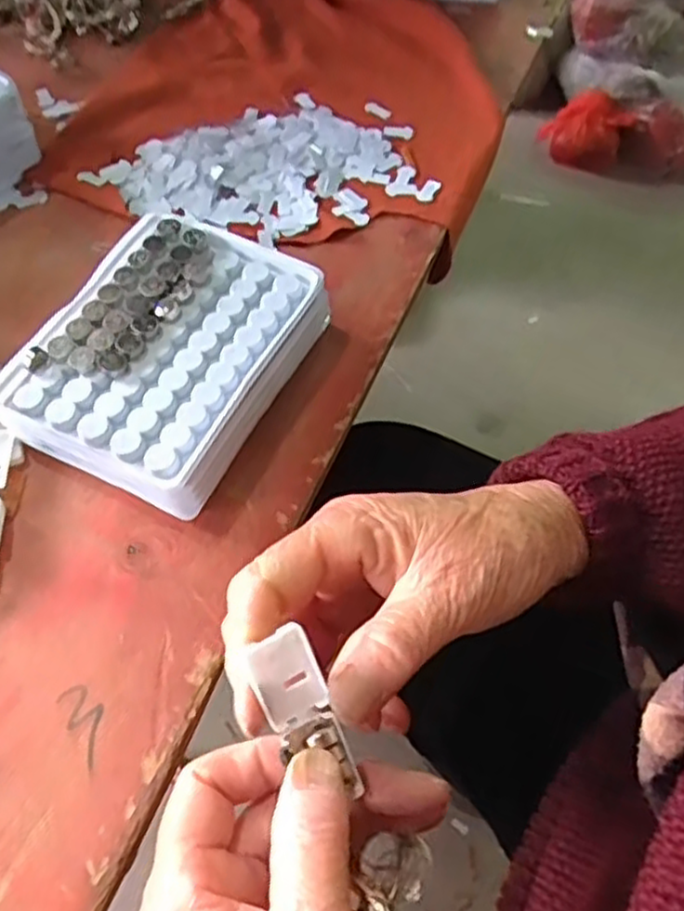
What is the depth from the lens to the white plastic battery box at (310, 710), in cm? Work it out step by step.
Edge pixels: (284, 625), (355, 800)
Physical span across the line of sight ≈ 5.5 cm
Apparent span = sqrt((355 - 284)^2 + (800 - 625)^2) = 189 px
Focal length ≈ 740 px
Depth = focal length * physical span / apparent span = 740 * 5.5 / 189 = 21.5 cm
